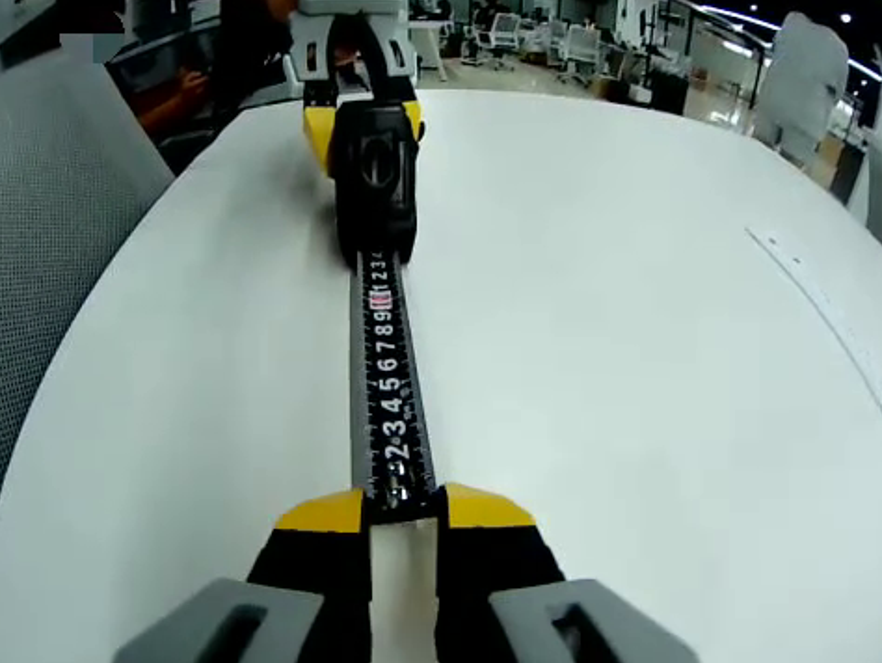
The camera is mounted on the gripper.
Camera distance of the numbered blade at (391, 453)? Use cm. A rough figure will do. Around 13 cm
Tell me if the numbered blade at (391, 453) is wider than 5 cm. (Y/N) N
